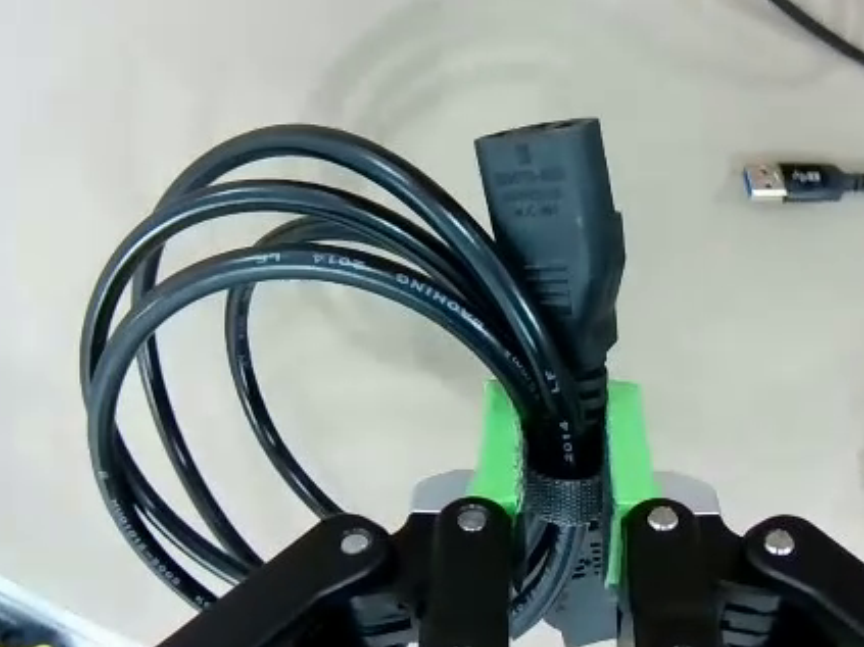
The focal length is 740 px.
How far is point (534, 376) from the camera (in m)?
0.131
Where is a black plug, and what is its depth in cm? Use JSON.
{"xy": [544, 219], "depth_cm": 12.6}
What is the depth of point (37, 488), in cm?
27.2
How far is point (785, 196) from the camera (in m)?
0.235
